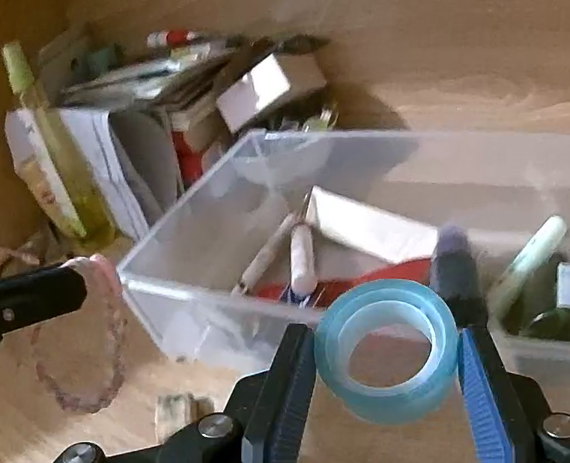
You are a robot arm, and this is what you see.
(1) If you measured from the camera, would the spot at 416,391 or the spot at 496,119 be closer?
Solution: the spot at 416,391
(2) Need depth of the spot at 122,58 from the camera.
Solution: around 51.8 cm
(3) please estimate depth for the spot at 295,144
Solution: around 33.3 cm
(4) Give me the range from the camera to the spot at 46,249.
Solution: around 47.3 cm
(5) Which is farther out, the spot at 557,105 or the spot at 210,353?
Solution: the spot at 557,105
